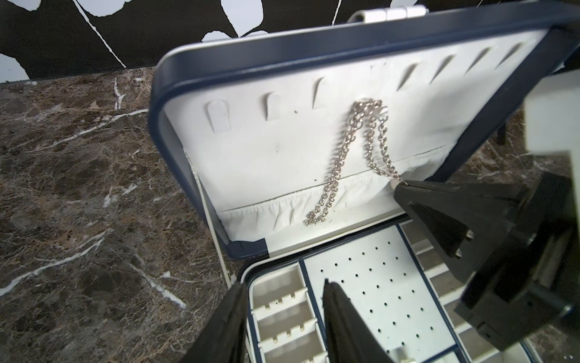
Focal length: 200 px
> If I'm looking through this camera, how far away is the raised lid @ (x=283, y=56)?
8.1cm
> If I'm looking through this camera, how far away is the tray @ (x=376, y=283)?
19.1cm
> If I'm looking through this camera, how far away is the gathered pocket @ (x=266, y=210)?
17.0cm
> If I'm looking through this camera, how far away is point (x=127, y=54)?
38.0cm
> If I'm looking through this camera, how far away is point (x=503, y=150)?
35.4cm
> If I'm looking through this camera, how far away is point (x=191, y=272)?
24.5cm
